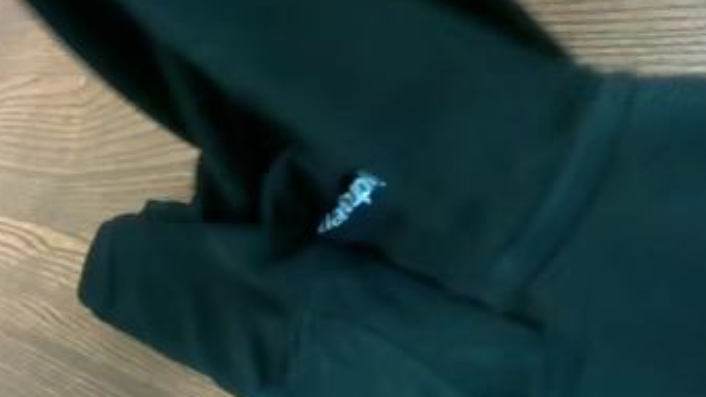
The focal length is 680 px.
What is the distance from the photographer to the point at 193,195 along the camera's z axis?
16.01 inches

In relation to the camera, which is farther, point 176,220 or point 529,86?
point 176,220

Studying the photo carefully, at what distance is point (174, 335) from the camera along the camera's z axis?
37.1 cm

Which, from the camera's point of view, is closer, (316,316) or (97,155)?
(316,316)

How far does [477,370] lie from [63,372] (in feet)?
0.93

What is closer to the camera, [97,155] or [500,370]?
[500,370]

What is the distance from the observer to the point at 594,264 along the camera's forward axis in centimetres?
25.3

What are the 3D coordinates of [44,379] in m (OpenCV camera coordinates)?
(-0.196, 0.115, 0.432)

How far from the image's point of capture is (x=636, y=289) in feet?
0.80

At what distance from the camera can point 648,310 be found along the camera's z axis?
23.8 centimetres

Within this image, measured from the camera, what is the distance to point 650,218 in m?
0.24

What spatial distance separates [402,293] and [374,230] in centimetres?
3.3

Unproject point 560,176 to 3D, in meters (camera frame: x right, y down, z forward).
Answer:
(0.082, -0.009, 0.264)

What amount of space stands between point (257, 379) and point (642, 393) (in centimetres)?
17.5

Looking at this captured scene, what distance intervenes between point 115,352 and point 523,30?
11.46 inches

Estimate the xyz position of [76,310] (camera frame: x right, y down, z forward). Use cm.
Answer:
(-17.8, 7.2, 43.8)

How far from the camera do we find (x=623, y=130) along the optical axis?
261 millimetres

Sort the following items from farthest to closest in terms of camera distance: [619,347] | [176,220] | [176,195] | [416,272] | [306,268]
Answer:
[176,195]
[176,220]
[306,268]
[416,272]
[619,347]

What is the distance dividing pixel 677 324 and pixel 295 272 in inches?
6.82

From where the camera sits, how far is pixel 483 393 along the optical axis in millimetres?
263

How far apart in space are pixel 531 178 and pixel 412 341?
8.3 cm

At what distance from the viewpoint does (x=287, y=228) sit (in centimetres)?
34.5

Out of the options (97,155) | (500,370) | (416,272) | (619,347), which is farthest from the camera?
(97,155)
